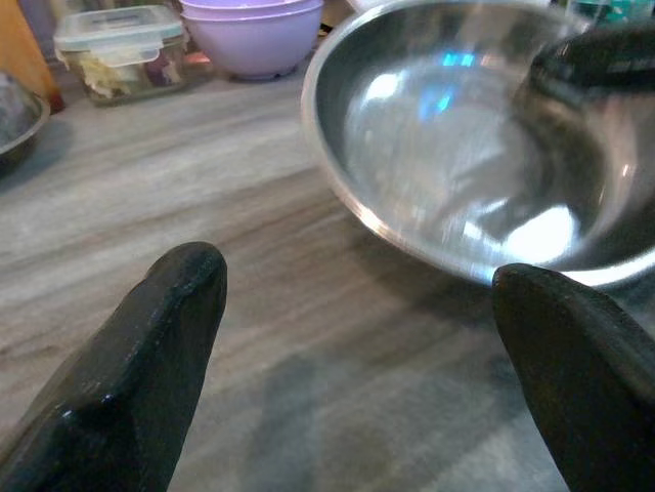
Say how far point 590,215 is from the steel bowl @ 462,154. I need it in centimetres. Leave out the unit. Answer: 5.8
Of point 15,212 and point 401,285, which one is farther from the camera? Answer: point 15,212
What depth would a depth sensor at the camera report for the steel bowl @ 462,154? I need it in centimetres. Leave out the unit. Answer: 18.8
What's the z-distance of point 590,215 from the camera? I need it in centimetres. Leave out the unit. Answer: 17.0
